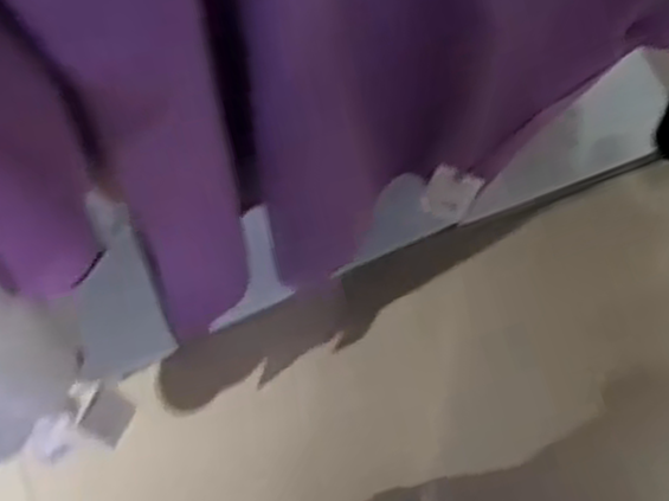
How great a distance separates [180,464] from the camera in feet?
4.256

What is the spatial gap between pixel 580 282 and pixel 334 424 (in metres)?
0.503

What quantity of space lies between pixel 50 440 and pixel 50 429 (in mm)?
15

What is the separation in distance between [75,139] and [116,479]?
916 mm

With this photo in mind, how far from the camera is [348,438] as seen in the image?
4.436 ft

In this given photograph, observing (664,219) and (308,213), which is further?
(664,219)

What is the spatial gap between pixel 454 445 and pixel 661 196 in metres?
0.552

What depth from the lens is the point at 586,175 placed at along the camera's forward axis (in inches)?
58.00

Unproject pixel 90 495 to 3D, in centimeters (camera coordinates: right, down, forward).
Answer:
(-33.2, 33.2, 127.4)

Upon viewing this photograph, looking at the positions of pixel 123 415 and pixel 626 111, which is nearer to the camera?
pixel 123 415

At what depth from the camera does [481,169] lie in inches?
32.95

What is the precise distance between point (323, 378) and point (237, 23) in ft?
3.028

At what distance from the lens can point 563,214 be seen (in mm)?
1505

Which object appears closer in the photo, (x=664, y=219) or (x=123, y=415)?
(x=123, y=415)

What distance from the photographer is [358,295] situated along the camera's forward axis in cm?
136.8

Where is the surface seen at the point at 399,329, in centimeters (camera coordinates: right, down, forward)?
(10.0, 12.0, 137.6)

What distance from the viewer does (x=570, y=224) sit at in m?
1.511

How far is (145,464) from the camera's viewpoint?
1.286 m

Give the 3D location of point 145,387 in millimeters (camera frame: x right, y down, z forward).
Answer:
(-267, 192, 1302)

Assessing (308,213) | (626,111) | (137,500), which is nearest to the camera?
(308,213)

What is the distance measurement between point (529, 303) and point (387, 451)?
1.207 feet

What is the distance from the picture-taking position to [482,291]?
149.0 cm

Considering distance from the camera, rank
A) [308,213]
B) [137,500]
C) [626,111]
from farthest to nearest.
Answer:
[626,111], [137,500], [308,213]
